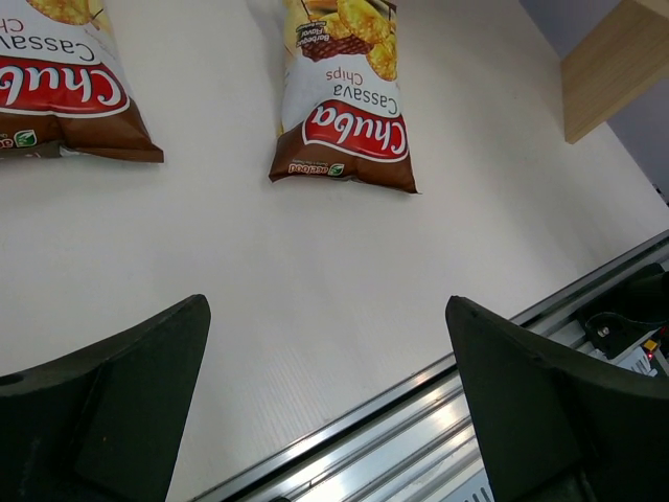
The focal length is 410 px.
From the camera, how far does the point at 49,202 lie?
0.37 metres

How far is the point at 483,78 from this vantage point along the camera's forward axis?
644 millimetres

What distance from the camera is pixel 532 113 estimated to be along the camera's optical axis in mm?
650

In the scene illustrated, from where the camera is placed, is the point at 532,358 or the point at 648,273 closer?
the point at 532,358

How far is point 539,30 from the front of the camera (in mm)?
764

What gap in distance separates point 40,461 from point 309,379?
13.03 inches

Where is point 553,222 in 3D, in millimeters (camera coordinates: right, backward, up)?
(306, -569, 46)

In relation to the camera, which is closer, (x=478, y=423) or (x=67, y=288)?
(x=478, y=423)

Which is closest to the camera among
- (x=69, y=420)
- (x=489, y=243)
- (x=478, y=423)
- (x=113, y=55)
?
(x=69, y=420)

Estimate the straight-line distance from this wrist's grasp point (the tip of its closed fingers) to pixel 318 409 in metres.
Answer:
0.26

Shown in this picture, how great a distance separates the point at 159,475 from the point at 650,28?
74.6 centimetres

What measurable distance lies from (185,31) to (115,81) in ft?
0.51

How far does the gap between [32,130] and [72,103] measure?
3.9cm

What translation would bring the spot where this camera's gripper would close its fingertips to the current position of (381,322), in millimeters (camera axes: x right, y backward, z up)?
(49, -279, -52)

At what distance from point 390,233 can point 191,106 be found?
268mm

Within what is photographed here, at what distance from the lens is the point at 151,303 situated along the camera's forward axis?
1.198 ft

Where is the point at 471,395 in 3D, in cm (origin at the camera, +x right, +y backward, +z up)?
(4.3, -12.7, -4.4)

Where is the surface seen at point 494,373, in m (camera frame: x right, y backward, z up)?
(0.043, -0.109, -0.032)

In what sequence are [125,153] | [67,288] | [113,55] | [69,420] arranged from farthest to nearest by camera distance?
[113,55] > [125,153] > [67,288] > [69,420]

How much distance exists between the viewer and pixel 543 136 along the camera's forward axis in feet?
2.09

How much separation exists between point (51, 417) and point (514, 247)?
0.54m

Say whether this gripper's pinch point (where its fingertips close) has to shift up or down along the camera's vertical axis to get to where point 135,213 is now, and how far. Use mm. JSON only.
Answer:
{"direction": "up", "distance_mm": 59}

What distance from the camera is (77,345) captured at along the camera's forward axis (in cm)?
33.6

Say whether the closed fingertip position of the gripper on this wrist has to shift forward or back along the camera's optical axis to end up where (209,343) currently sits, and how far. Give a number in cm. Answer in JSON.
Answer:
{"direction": "forward", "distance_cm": 21.9}

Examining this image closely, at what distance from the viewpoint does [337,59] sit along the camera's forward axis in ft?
1.44

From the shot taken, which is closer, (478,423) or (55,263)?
(478,423)

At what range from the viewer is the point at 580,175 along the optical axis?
630 millimetres
